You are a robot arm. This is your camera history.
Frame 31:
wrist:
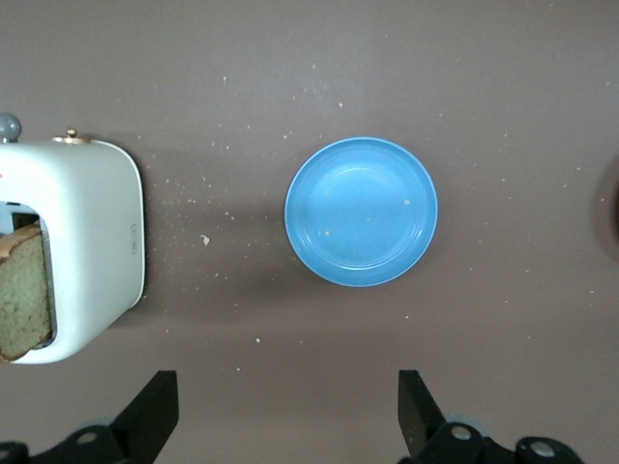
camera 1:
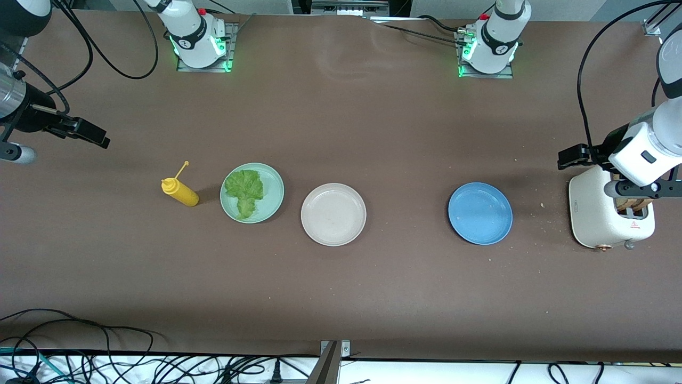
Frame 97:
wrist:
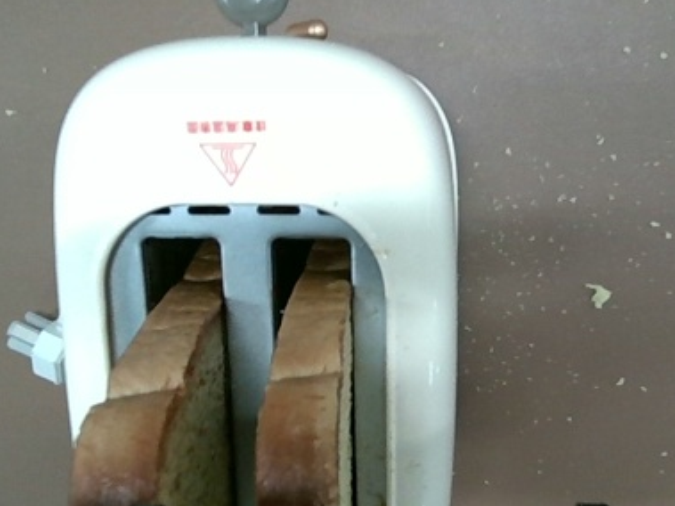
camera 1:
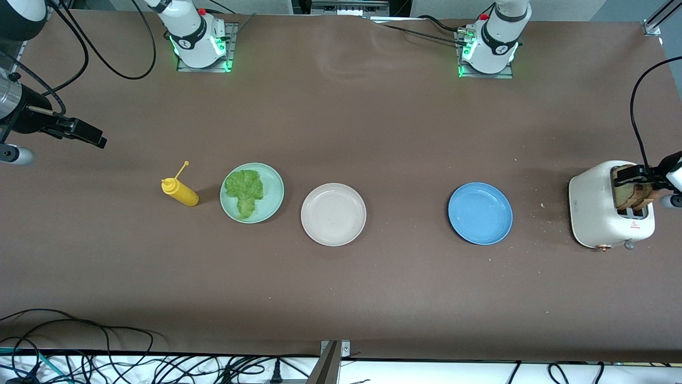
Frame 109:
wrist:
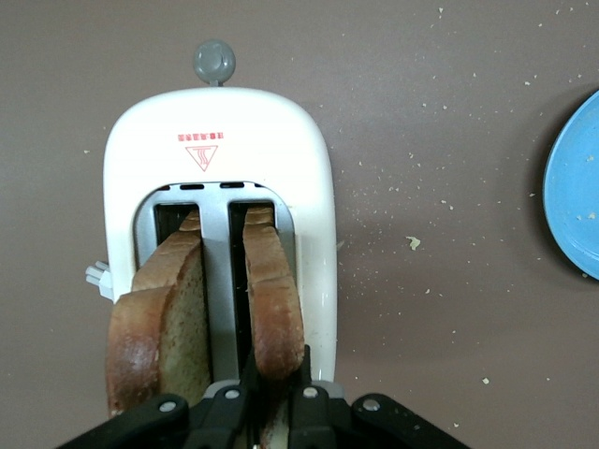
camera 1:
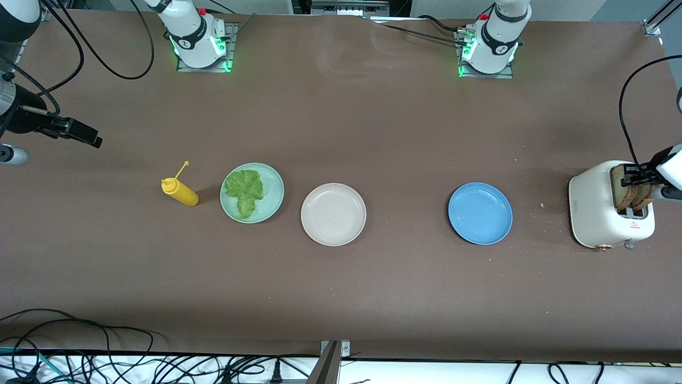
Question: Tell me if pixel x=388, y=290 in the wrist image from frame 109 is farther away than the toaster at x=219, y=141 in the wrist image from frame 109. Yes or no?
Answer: Yes.

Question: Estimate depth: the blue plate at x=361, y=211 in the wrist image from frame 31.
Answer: Around 19.8in.

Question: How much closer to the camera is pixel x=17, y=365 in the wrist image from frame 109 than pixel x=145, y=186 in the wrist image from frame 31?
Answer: 4.2in.

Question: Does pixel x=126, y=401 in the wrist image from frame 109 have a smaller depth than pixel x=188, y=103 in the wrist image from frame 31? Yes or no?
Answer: Yes.

